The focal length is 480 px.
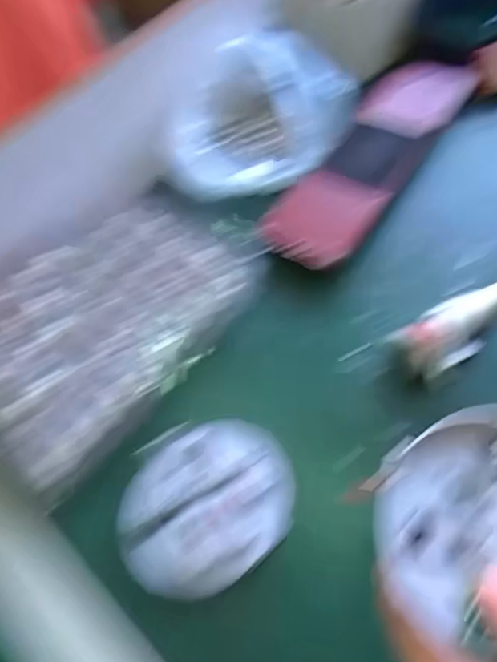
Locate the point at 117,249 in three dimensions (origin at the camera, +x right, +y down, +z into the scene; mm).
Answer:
(-123, -76, 446)

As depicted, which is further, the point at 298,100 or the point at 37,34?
the point at 37,34

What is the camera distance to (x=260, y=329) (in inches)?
15.92

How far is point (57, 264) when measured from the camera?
1.437ft

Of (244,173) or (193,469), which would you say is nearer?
(193,469)

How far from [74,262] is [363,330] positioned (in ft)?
0.876

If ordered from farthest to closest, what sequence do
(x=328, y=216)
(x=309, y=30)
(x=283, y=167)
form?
(x=309, y=30)
(x=283, y=167)
(x=328, y=216)

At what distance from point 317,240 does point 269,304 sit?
0.078 meters

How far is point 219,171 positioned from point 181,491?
312 mm

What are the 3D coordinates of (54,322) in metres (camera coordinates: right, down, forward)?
(-0.163, -0.007, 0.401)

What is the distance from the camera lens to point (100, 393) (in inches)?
14.89

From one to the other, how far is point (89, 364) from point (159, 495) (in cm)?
12.1

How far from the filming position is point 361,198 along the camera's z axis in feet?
1.473

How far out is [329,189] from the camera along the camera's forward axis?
455mm

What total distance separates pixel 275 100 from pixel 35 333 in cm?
34.5

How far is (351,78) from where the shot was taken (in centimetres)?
50.6

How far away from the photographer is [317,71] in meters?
0.502

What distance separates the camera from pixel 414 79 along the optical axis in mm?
520

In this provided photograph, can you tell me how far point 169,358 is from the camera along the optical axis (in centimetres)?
39.7

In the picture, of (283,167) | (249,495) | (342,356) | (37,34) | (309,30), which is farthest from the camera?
(37,34)

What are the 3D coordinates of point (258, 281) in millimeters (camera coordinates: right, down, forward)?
(9, -43, 412)

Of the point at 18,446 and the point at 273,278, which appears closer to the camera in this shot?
the point at 18,446

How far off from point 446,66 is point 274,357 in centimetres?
39.5
